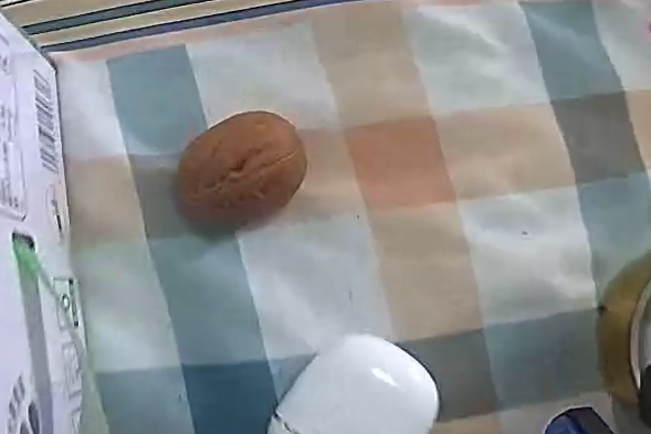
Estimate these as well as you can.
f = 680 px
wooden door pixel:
not in frame
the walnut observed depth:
202 mm
